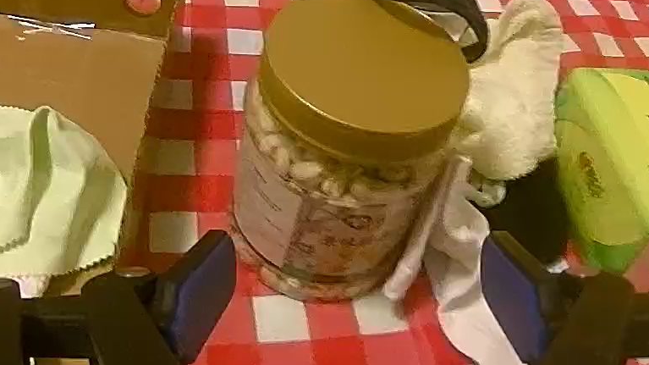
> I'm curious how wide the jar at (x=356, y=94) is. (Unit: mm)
about 88 mm
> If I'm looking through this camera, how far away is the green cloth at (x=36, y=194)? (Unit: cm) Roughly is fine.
about 29 cm
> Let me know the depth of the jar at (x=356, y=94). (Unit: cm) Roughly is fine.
about 25 cm
